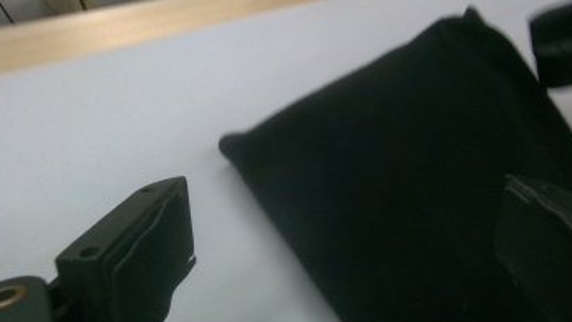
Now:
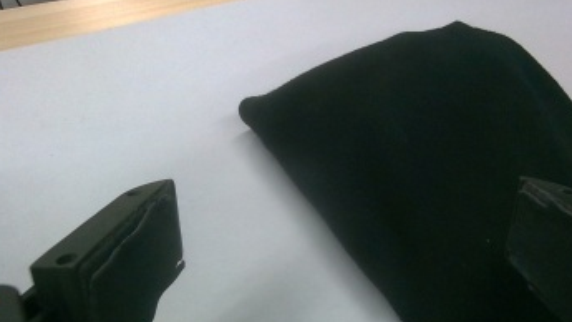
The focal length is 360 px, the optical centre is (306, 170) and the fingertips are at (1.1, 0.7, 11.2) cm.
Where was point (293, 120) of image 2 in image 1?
[271, 156]
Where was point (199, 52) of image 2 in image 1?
[183, 79]
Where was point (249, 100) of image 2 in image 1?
[228, 135]
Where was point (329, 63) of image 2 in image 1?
[312, 92]
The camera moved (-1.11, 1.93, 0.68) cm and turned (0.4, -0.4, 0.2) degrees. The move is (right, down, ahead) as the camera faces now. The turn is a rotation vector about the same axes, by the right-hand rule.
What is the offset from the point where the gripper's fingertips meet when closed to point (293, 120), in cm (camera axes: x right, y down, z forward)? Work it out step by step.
In image 1: (271, 156)
Lens distortion: small
With the camera's turn undone = (271, 156) rotated by (-0.4, 0.4, -0.2) degrees = (273, 159)
Parallax in y = 159 - 120 = 39 px
Pixels from centre = 159 - 170 = -11 px
Depth = (focal length * move down - pixels from centre * move ahead) / parallax = (360 * 1.93 - (-11) * 0.68) / 39 = (694.8 - (-7.48)) / 39 = 702.28 / 39 = 18.0 cm
Right of the camera = (x - centre x) * depth / focal length = (293 - 306) * 18.0 / 360 = -0.7 cm
Down from the camera = (y - centre y) * depth / focal length = (120 - 170) * 18.0 / 360 = -2.5 cm
Offset = (right, down, depth) - fingertips = (-0.7, -2.5, 18.0) - (1.1, 0.7, 11.2) = (-1.8, -3.2, 6.8) cm
Would the fingertips close on that exact spot? no
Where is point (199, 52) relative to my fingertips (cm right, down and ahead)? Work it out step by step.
In image 1: (183, 79)
Lens distortion: small
With the camera's turn undone = (183, 79) rotated by (-0.4, 0.4, -0.2) degrees = (186, 82)
Parallax in y = 82 - 52 = 30 px
Pixels from centre = 82 - 170 = -88 px
Depth = (focal length * move down - pixels from centre * move ahead) / parallax = (360 * 1.93 - (-88) * 0.68) / 30 = (694.8 - (-59.84)) / 30 = 754.64 / 30 = 25.2 cm
Right of the camera = (x - centre x) * depth / focal length = (199 - 306) * 25.2 / 360 = -7.5 cm
Down from the camera = (y - centre y) * depth / focal length = (52 - 170) * 25.2 / 360 = -8.3 cm
Offset = (right, down, depth) - fingertips = (-7.5, -8.3, 25.2) - (1.1, 0.7, 11.2) = (-8.6, -9.0, 14.0) cm
Would the fingertips close on that exact spot? no
